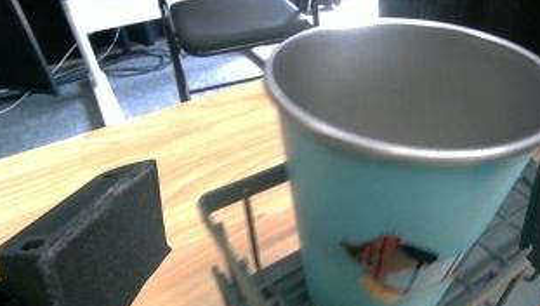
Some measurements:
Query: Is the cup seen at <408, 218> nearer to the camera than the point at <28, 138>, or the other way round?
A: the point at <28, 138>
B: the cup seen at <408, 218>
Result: B
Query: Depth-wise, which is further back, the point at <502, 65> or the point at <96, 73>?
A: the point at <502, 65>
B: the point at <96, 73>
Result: B
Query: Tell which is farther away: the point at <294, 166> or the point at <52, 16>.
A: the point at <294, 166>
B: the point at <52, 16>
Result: B
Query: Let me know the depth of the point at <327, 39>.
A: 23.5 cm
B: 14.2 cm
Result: B
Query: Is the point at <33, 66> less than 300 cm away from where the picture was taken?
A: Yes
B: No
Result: A
